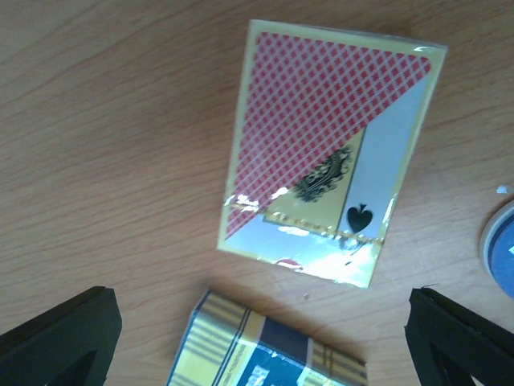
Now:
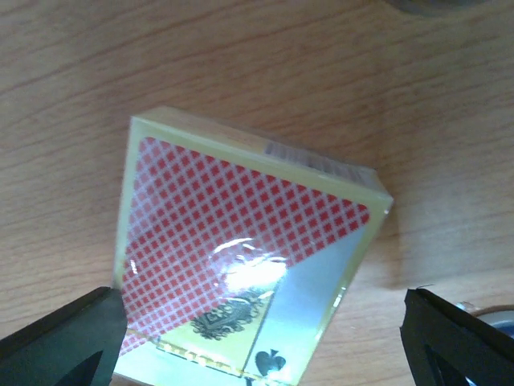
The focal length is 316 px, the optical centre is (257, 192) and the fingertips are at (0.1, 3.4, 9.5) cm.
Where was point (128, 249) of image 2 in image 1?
[244, 129]
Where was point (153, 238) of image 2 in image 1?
[264, 115]
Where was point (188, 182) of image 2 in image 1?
[291, 62]
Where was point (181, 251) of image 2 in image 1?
[285, 122]
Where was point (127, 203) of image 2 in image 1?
[245, 89]
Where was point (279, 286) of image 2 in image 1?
[363, 140]
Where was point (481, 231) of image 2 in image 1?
out of view
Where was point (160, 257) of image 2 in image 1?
[269, 131]
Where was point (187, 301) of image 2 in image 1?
[290, 167]
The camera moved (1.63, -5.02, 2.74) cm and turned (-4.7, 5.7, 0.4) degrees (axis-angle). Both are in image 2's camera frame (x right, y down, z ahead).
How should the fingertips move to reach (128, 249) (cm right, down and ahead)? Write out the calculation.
In image 1: (244, 129)
Lens distortion: small
With the camera's turn undone = (244, 129) rotated by (4.7, -5.7, -0.4) degrees = (211, 101)
Parallax in y = 101 - 249 = -148 px
Pixels from centre = 101 - 192 = -91 px
Depth = (focal length * move down - pixels from centre * move ahead) / parallax = (316 * (-5.02) - (-91) * 2.74) / (-148) = (-1586.32 - (-249.34)) / (-148) = -1336.98 / (-148) = 9.0 cm
Right of the camera = (x - centre x) * depth / focal length = (128 - 257) * 9.0 / 316 = -3.7 cm
Down from the camera = (y - centre y) * depth / focal length = (249 - 192) * 9.0 / 316 = 1.6 cm
From the fingertips = (right, down, depth) - fingertips = (-3.7, 1.6, 9.0) - (0.1, 3.4, 9.5) = (-3.8, -1.8, -0.5) cm
Would the fingertips close on that exact spot? maybe
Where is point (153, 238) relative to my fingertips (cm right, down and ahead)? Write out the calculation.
In image 1: (264, 115)
Lens distortion: small
With the camera's turn undone = (264, 115) rotated by (4.7, -5.7, -0.4) degrees = (232, 87)
Parallax in y = 87 - 238 = -151 px
Pixels from centre = 87 - 192 = -105 px
Depth = (focal length * move down - pixels from centre * move ahead) / parallax = (316 * (-5.02) - (-105) * 2.74) / (-151) = (-1586.32 - (-287.7)) / (-151) = -1298.62 / (-151) = 8.6 cm
Right of the camera = (x - centre x) * depth / focal length = (153 - 257) * 8.6 / 316 = -2.8 cm
Down from the camera = (y - centre y) * depth / focal length = (238 - 192) * 8.6 / 316 = 1.3 cm
From the fingertips = (right, down, depth) - fingertips = (-2.8, 1.3, 8.6) - (0.1, 3.4, 9.5) = (-2.9, -2.1, -0.9) cm
Would the fingertips close on that exact spot? no
